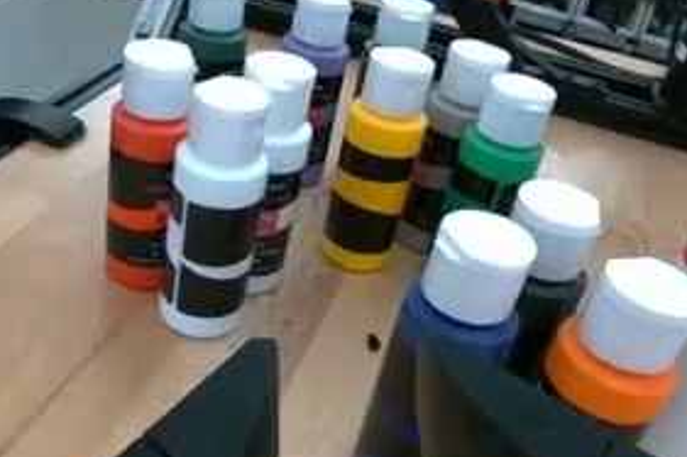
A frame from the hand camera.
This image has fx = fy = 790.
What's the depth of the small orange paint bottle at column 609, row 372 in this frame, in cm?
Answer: 21.2 cm.
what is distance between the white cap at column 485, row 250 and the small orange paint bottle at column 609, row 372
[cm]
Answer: 4.7 cm.
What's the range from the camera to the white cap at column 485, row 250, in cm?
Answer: 21.1 cm.
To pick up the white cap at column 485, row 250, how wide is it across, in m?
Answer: 0.024 m.
